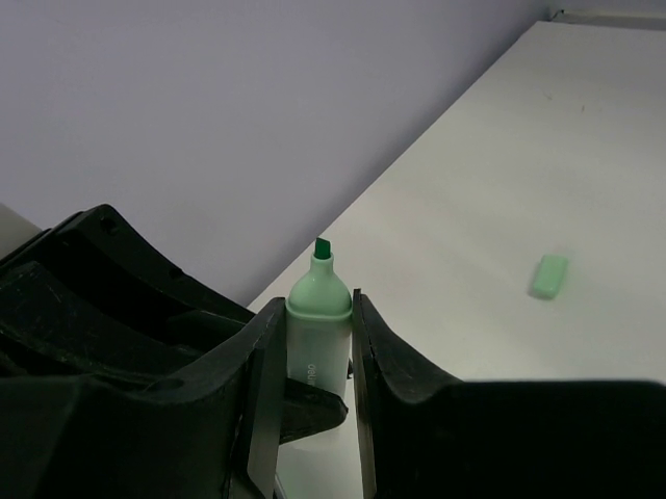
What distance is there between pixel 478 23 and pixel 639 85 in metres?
0.229

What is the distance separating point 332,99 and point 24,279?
1.576 feet

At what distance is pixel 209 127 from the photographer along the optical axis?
49.2cm

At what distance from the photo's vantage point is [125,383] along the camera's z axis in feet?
0.392

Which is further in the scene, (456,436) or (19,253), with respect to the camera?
(19,253)

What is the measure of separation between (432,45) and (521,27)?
0.550ft

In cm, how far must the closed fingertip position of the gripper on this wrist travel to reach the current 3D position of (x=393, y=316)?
34.2

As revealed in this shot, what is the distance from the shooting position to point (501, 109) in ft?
1.863

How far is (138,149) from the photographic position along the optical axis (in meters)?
0.469

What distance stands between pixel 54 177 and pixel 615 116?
2.077 feet

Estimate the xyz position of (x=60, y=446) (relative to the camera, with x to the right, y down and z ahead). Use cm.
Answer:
(-2.1, 1.5, 3.1)

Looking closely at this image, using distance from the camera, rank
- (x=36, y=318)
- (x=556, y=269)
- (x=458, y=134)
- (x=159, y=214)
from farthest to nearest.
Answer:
(x=458, y=134)
(x=159, y=214)
(x=556, y=269)
(x=36, y=318)

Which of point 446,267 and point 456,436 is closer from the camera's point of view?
point 456,436

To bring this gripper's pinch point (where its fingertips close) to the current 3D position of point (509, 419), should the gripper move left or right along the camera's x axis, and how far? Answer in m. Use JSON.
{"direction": "right", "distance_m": 0.019}

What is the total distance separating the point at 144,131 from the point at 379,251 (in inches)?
12.50

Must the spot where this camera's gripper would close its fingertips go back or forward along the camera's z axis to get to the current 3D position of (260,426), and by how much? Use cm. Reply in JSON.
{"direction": "back", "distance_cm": 6.1}

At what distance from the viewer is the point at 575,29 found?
57.6cm

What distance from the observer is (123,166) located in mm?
471

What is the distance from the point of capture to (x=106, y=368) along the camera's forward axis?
11.8cm

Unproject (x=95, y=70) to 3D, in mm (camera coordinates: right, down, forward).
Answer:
(-244, -185, 413)

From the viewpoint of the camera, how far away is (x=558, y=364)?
359 millimetres

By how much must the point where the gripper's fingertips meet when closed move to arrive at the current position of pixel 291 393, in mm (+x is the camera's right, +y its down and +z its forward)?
(-11, 32, 1)

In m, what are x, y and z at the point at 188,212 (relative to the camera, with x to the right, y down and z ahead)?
(-0.190, -0.052, 0.534)

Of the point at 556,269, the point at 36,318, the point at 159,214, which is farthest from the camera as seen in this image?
the point at 159,214

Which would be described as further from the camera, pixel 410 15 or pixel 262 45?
pixel 410 15

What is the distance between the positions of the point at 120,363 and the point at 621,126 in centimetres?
53.8

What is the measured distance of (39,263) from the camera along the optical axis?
0.128m
